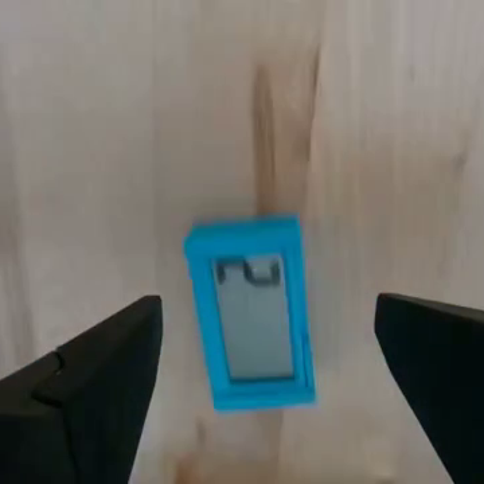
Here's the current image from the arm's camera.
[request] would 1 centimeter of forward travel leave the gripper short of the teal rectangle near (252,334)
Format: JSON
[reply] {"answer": true}
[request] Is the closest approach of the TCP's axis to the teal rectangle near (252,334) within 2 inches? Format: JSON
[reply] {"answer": true}
